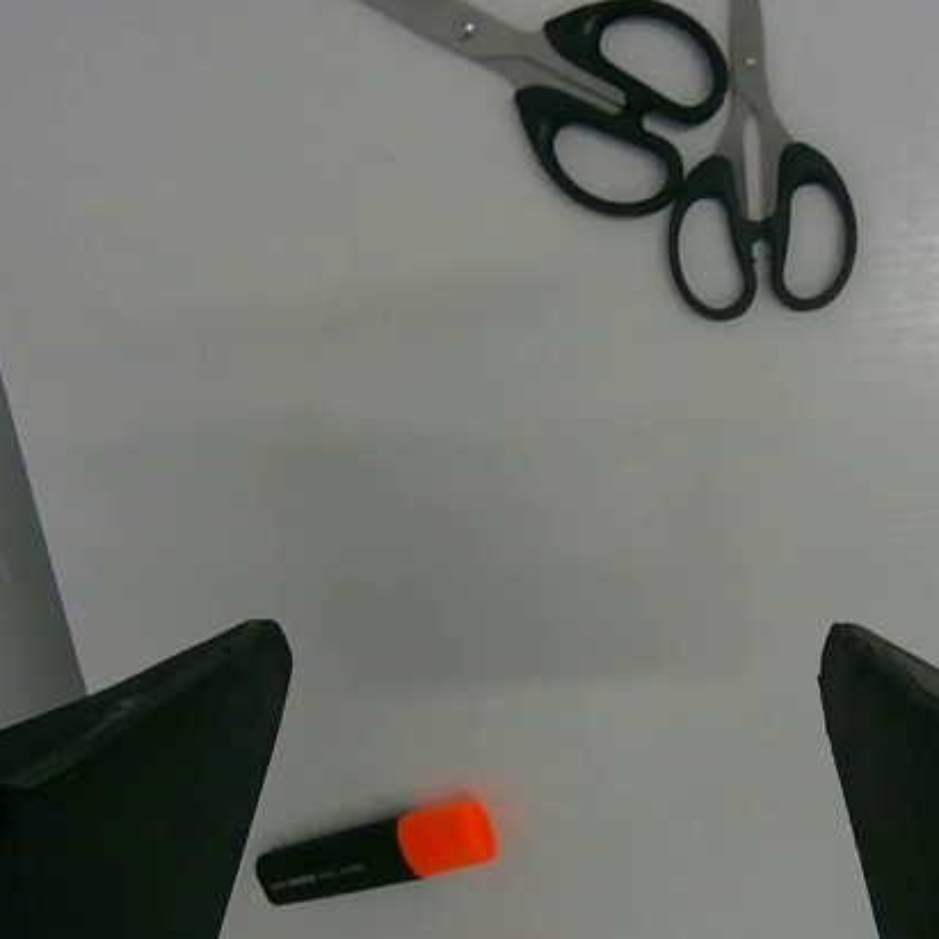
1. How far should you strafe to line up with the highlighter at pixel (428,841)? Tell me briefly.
Approximately 5.5 centimeters left.
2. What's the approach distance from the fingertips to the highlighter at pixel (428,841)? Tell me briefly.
Roughly 4.7 centimeters ahead of the tips.
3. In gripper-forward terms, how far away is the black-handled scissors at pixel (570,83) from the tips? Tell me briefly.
21.2 centimeters along the approach axis.
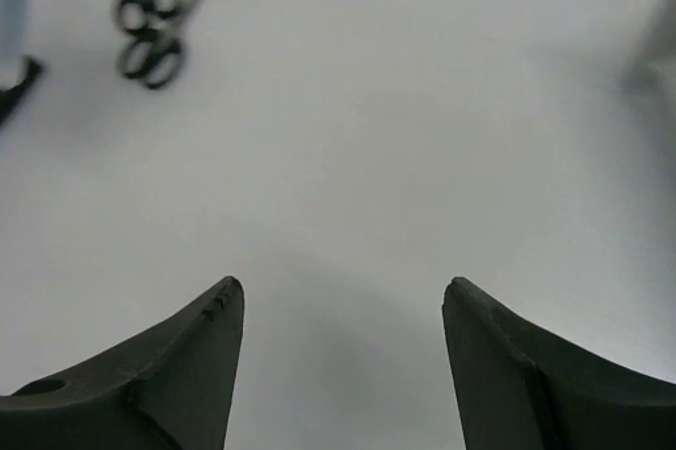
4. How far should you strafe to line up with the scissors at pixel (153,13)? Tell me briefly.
Approximately 17.0 centimeters left.
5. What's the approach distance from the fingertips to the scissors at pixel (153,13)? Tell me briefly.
Roughly 35.7 centimeters ahead of the tips.
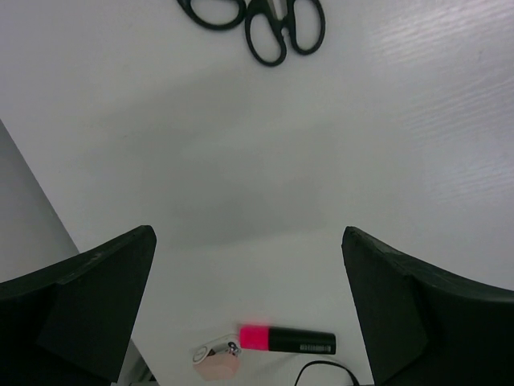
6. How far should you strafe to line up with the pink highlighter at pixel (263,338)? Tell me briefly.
Approximately 1.0 centimeters right.
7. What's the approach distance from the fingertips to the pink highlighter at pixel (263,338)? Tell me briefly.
Roughly 1.5 centimeters ahead of the tips.
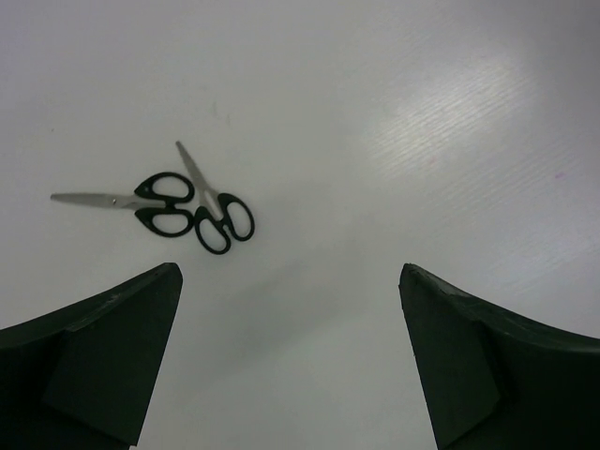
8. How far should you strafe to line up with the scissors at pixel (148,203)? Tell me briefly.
Approximately 14.6 centimeters left.
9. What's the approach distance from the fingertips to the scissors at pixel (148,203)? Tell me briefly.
Roughly 16.7 centimeters ahead of the tips.
